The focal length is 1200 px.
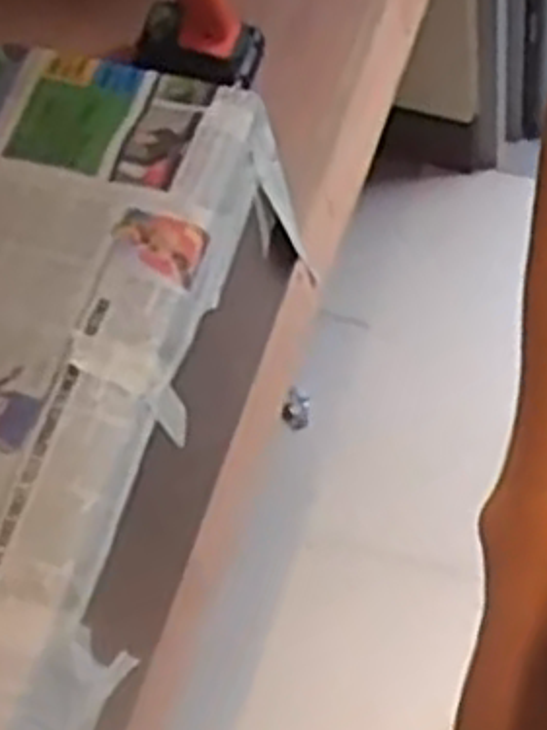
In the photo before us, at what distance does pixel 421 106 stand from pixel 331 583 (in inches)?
23.42

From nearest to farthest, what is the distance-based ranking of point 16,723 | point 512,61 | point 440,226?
1. point 16,723
2. point 512,61
3. point 440,226

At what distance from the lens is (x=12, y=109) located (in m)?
0.846

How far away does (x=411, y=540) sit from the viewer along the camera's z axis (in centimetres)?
157.1

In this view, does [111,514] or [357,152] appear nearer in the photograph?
[111,514]

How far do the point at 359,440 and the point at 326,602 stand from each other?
0.212 m

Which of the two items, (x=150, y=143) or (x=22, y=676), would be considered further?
(x=150, y=143)

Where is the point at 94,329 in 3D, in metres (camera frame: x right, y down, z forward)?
(-0.111, -0.020, 0.787)

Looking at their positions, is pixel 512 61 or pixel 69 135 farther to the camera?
pixel 512 61

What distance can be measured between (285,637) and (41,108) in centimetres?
81.8

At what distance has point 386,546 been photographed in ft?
5.097

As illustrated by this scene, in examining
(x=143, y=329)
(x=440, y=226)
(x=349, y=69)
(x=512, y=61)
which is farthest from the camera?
(x=440, y=226)

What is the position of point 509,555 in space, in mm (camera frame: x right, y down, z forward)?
(77, 62, 386)

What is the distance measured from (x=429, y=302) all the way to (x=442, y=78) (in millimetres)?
313

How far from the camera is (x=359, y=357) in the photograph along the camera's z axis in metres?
1.548

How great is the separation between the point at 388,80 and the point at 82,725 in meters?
0.672

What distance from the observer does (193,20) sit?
43.46 inches

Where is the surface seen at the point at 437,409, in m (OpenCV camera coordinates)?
(0.220, 0.060, 1.615)

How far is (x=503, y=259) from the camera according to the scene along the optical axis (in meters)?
1.694

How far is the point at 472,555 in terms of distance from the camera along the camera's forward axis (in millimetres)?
1611

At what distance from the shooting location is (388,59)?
1173 mm

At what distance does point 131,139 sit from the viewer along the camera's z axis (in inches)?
32.71

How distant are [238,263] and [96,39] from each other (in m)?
0.439
